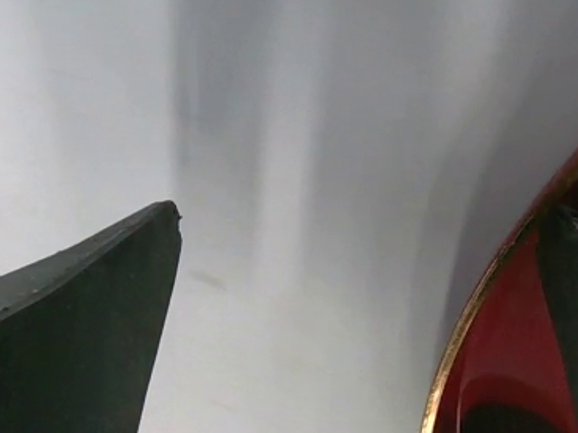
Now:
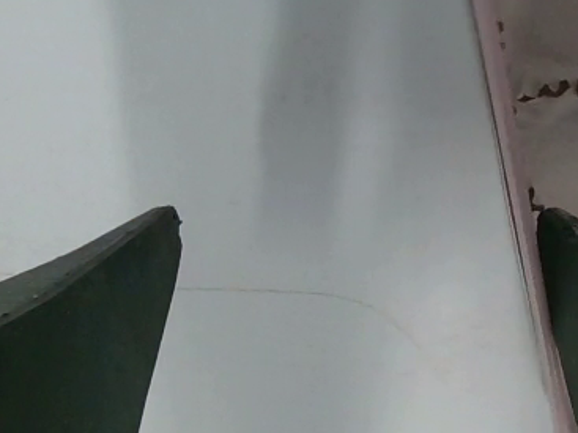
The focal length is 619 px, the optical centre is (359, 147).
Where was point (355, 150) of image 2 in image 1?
out of view
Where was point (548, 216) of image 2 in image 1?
on the gripper
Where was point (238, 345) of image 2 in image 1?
out of view
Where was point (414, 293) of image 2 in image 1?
out of view
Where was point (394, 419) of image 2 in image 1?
out of view
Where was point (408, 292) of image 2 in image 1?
out of view
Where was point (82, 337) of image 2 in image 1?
on the gripper
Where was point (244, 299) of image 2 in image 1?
out of view
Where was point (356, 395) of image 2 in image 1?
out of view
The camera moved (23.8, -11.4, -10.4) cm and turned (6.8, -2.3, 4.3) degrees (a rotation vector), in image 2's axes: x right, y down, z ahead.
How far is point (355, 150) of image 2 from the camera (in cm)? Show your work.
In image 1: out of view, so can't triangulate
Estimated depth ~ 19.4 cm
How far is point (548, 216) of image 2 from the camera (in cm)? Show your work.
In image 1: it moves with the camera, so can't triangulate
Estimated depth ~ 14.1 cm
